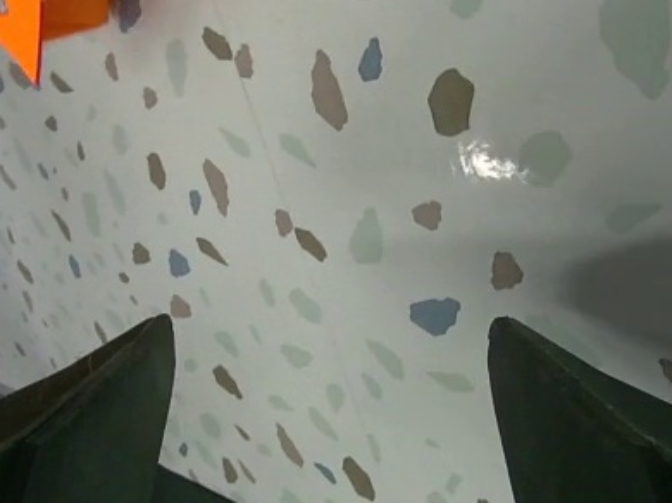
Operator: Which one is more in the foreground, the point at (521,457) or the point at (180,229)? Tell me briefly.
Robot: The point at (521,457), by the look of it.
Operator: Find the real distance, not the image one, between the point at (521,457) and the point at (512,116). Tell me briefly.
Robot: 69 mm or so.
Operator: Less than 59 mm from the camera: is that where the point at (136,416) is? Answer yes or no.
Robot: No.
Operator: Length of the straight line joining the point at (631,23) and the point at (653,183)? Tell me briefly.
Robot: They're about 30 mm apart.
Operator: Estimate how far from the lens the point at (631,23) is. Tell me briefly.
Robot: About 119 mm.
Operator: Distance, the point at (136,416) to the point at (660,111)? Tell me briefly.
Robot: I'd say 109 mm.
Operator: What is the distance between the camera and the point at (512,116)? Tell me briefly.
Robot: About 144 mm from the camera.
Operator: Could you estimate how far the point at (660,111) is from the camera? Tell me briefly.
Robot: Roughly 122 mm from the viewpoint.
